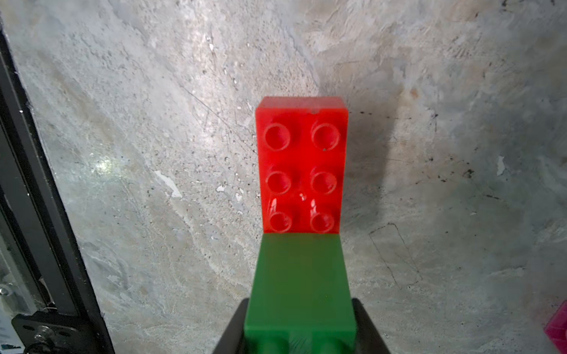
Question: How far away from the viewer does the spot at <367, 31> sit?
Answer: 12.4 cm

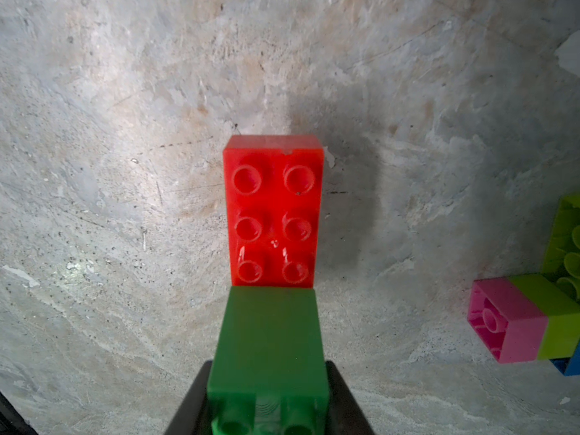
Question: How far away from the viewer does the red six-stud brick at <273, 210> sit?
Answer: 9.8 cm

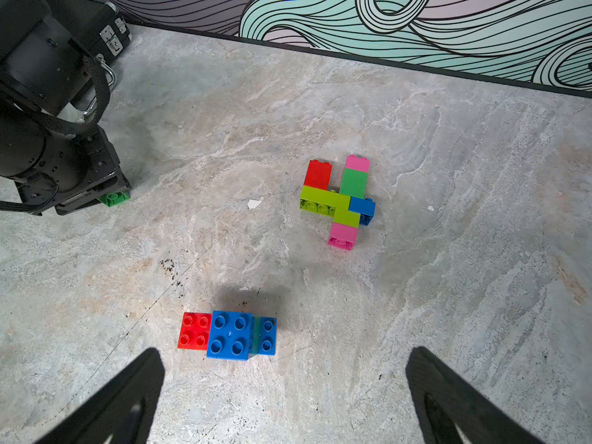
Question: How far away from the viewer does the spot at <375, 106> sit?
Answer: 44.7 cm

